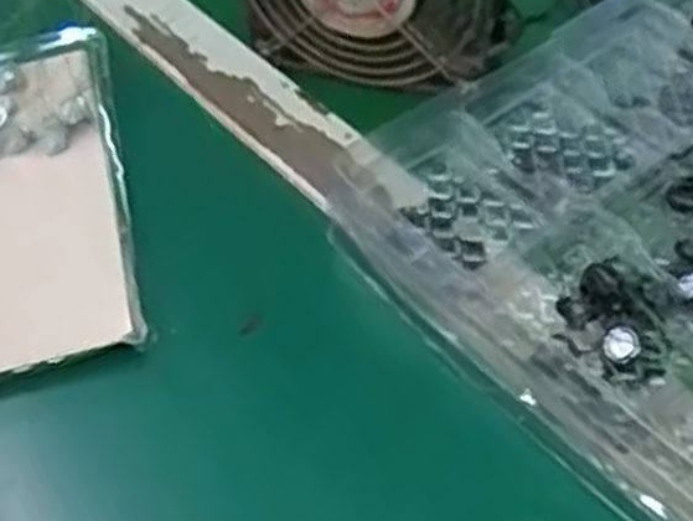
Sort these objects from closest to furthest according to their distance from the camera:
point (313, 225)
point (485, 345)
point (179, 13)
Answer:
1. point (485, 345)
2. point (313, 225)
3. point (179, 13)

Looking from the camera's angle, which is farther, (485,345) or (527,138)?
(527,138)

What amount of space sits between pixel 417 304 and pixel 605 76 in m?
0.148

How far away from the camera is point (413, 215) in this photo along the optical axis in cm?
38.3

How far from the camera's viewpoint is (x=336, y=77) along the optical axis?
490 millimetres

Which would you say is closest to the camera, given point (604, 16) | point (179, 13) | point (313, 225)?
point (313, 225)

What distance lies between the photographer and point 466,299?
1.200 ft

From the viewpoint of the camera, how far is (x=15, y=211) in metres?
0.433

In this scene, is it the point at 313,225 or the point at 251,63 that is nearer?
the point at 313,225

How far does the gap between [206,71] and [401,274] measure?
17.7 cm

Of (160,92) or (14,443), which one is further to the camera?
(160,92)

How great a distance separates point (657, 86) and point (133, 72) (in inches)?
9.75

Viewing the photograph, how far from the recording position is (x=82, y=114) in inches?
17.66

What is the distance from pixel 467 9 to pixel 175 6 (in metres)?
0.169

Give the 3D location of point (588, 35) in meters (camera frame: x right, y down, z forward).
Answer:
(0.110, -0.102, 0.450)

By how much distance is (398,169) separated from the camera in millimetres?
395

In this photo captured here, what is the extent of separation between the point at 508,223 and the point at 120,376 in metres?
0.160

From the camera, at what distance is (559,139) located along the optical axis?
41.0cm

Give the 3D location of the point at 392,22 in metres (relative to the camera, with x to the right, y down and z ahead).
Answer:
(0.021, -0.109, 0.453)

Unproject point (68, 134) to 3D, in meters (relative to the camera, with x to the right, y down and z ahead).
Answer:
(-0.127, -0.058, 0.444)

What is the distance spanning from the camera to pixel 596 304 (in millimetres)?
339

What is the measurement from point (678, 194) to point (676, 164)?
2.0cm

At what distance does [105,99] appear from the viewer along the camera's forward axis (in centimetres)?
46.1
